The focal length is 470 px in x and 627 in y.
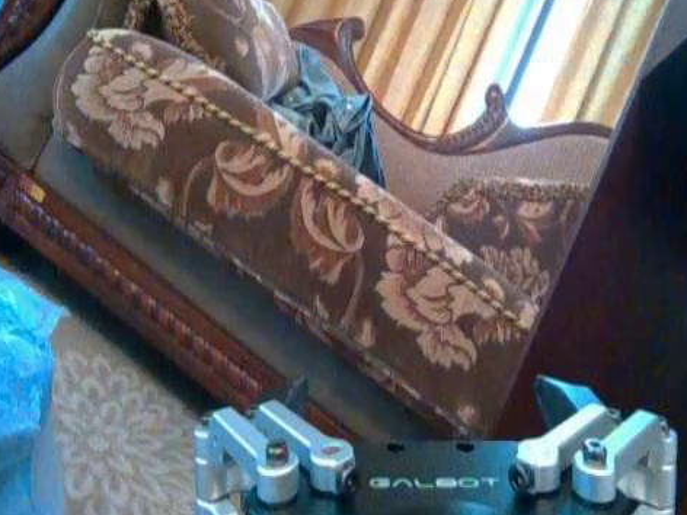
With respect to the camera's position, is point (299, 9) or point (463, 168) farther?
point (299, 9)

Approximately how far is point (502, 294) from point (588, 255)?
327 millimetres

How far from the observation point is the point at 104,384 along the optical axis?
2.973ft

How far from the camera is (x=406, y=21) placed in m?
2.334

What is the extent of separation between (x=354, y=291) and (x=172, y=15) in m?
0.586

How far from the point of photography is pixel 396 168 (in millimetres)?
1704

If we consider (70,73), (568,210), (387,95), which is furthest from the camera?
(387,95)

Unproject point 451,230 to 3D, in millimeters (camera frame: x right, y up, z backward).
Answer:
(323, 60, -1377)

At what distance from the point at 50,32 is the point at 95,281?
0.377 metres

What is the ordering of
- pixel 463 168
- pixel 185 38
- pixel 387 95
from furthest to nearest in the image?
pixel 387 95
pixel 463 168
pixel 185 38

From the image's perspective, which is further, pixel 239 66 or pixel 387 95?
pixel 387 95

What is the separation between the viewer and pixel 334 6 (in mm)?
2397

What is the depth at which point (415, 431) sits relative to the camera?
2.773ft

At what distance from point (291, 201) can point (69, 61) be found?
45.7 cm

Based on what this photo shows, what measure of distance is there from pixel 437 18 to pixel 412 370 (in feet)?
6.241

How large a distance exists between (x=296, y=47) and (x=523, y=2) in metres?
1.240

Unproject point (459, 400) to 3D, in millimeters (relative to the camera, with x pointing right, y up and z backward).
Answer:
(185, -171, -741)

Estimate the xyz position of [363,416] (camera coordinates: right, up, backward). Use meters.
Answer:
(0.038, -0.216, -0.865)

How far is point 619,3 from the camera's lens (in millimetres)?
2212

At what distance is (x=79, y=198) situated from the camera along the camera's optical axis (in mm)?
970

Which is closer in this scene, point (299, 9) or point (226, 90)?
point (226, 90)

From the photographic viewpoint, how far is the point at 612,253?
1.457 feet

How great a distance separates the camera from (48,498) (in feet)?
1.076
